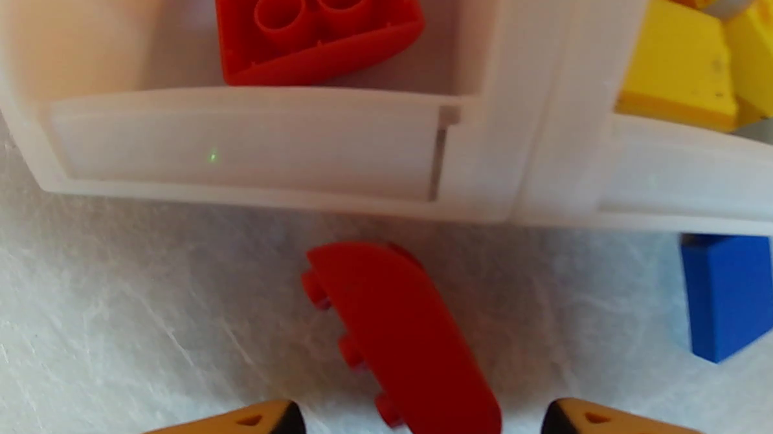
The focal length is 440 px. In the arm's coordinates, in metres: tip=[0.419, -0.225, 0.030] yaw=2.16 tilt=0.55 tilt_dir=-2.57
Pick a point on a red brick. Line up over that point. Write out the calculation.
Red brick: pixel (408, 350)
Spot straight below the gripper: (389, 399)
Gap right in the picture: about 0.004 m
Gap up in the picture: about 0.015 m
Picture right, in the arm's axes = (cos(yaw), sin(yaw)) = (cos(2.16), sin(2.16)) = (-0.556, 0.831)
Picture up, in the arm's axes = (-sin(yaw), cos(yaw)) = (-0.831, -0.556)
Move = gap right * picture right + gap up * picture up = 0.004 * (-0.556, 0.831) + 0.015 * (-0.831, -0.556) = (-0.015, -0.005) m
Target = tip + move = (0.419, -0.225) + (-0.015, -0.005) = (0.404, -0.230) m
Length of the move = sqrt((-0.015)^2 + (-0.005)^2) = 0.016 m
Lined up already (within 0.02 m)? 0.016 < 0.02, so yes
